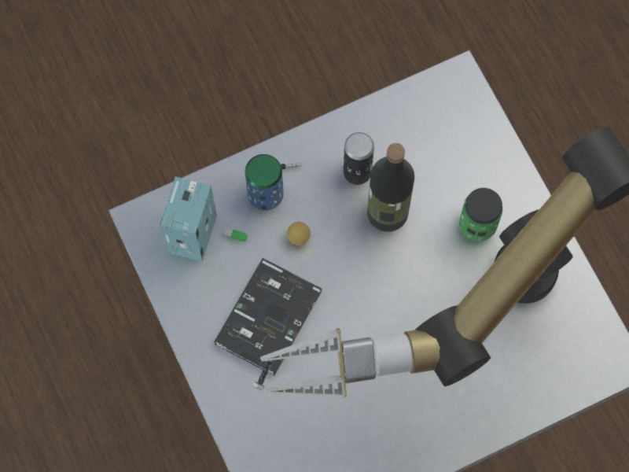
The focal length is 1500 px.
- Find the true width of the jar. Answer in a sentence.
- My estimate is 0.07m.
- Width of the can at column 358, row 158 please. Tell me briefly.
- The can at column 358, row 158: about 0.05m.
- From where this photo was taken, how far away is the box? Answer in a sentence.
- That's 2.57m.
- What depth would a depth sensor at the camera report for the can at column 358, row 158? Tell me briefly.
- About 2.64m.
